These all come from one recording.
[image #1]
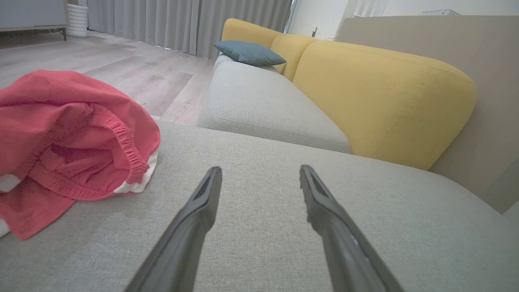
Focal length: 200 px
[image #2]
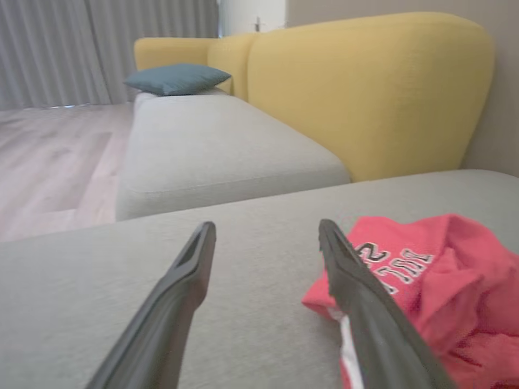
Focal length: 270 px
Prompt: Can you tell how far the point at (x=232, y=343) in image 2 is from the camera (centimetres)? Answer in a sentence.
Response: The scene depth at the point at (x=232, y=343) in image 2 is 20cm.

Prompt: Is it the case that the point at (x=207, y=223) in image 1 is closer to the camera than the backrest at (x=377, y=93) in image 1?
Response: yes

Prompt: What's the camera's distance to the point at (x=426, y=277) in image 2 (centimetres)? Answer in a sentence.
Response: The point at (x=426, y=277) in image 2 is at a depth of 15cm.

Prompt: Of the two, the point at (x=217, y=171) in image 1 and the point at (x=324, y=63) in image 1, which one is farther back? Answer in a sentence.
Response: Of the point at (x=217, y=171) in image 1 and the point at (x=324, y=63) in image 1, the camera is farther from the point at (x=324, y=63) in image 1.

